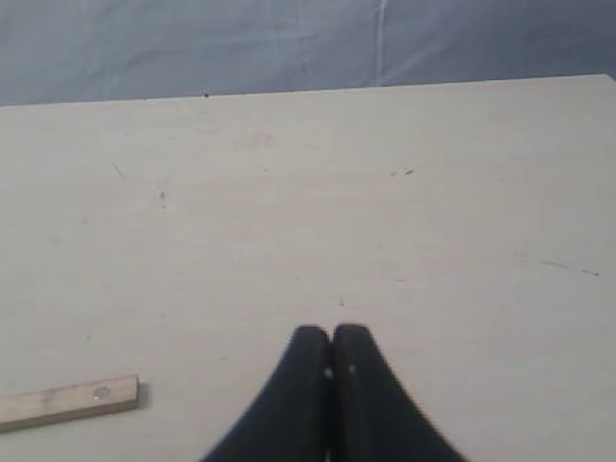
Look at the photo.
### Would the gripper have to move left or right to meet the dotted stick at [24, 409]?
left

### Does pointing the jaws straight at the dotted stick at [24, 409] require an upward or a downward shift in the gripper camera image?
down

